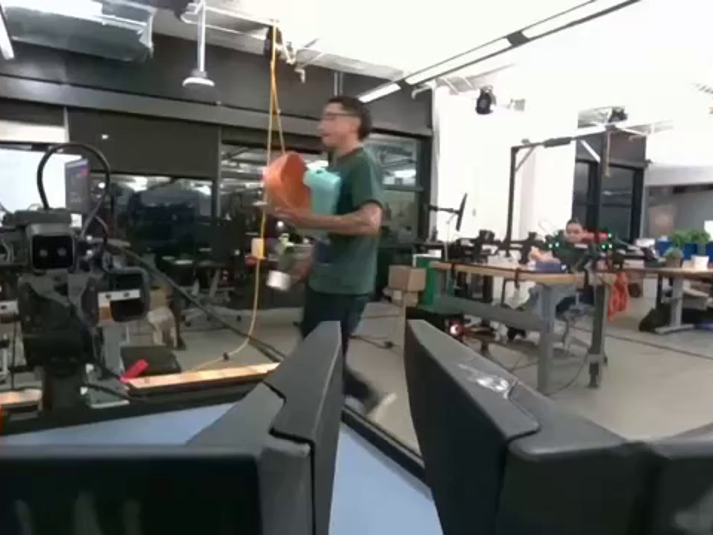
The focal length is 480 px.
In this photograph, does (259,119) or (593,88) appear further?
(593,88)

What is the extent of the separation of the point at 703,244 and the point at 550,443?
5.994 meters

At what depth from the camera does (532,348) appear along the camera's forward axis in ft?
11.430

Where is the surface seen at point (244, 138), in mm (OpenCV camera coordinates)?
(-998, -1141, 4229)

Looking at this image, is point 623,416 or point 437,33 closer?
point 623,416

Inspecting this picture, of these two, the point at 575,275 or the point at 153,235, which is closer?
the point at 575,275

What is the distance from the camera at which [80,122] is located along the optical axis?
346.4 centimetres

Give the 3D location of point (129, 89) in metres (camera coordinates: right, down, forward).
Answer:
(-1.759, -1.378, 3.638)

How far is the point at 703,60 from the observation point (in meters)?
4.240

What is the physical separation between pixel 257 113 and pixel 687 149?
14.813 feet

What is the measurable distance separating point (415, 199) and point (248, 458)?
18.113 feet

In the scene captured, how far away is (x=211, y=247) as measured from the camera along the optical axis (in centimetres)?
399.2

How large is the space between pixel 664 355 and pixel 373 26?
3.649 m

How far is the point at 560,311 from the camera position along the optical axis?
137.73 inches

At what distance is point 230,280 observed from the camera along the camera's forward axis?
4.129 meters

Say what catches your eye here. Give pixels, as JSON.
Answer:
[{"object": "person", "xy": [333, 208]}]

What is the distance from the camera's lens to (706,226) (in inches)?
204.28

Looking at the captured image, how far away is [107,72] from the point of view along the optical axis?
354.7 cm
